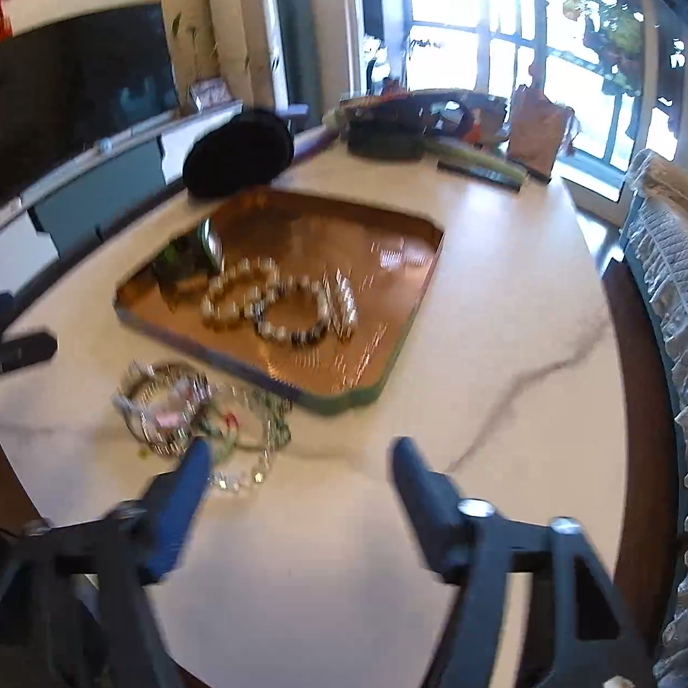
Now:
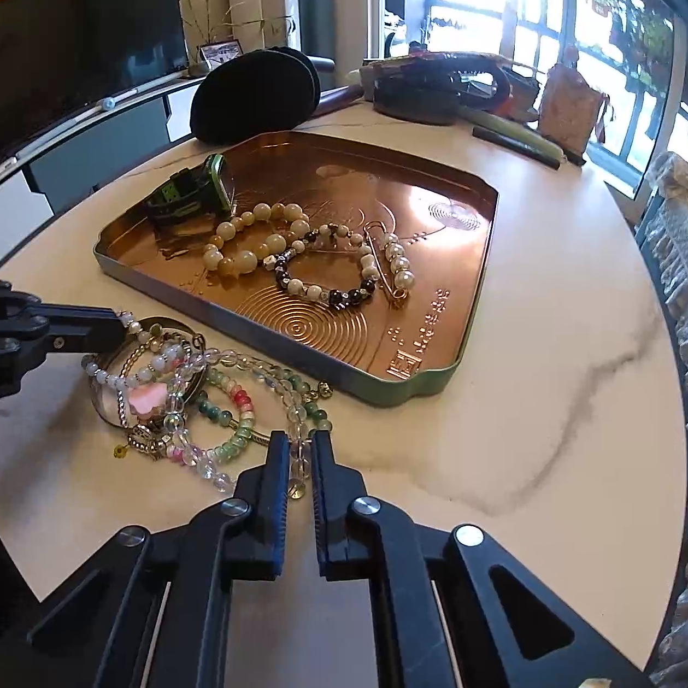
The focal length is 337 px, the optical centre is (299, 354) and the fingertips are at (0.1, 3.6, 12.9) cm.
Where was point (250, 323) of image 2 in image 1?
[235, 360]
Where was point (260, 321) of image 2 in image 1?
[243, 358]
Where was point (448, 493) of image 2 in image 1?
[377, 475]
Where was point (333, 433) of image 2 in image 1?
[294, 435]
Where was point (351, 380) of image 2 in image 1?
[305, 398]
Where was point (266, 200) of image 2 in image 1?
[247, 255]
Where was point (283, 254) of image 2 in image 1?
[259, 304]
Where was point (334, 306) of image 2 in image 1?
[296, 345]
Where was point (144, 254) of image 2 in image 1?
[153, 308]
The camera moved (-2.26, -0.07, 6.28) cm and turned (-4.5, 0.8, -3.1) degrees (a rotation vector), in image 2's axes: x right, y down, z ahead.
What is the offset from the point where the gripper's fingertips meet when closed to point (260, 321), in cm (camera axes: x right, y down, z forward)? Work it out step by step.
Match in image 1: (243, 358)
Lens distortion: small
Corrected for the turn = (243, 358) rotated by (4.5, -0.8, 3.1) degrees = (239, 328)
Parallax in x = 239 − 260 = -21 px
Pixels from centre = 239 − 299 = -60 px
Depth = (focal length × move right − pixels from centre × move ahead) / parallax = (337 × (-2.26) − (-60) × 6.28) / (-21) = (-761.62 − (-376.8)) / (-21) = -384.82 / (-21) = 18.3 cm
Right of the camera = (x − centre x) × depth / focal length = (260 − 299) × 18.3 / 337 = -2.1 cm
Down from the camera = (y − centre y) × depth / focal length = (321 − 354) × 18.3 / 337 = -1.8 cm
Offset = (right, down, depth) − fingertips = (-2.1, -1.8, 18.3) − (0.1, 3.6, 12.9) = (-2.2, -5.4, 5.4) cm
Between the fingers? no
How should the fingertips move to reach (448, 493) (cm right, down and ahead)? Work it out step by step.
Match in image 1: (377, 475)
Lens distortion: too large to triangulate
Depth by eye ≈ 11.8 cm
Right of the camera ≈ 6.0 cm
Down from the camera ≈ 5.6 cm
Offset = (right, down, depth) − fingertips = (6.0, 5.6, 11.8) − (0.1, 3.6, 12.9) = (5.9, 2.0, -1.1) cm
Between the fingers? no
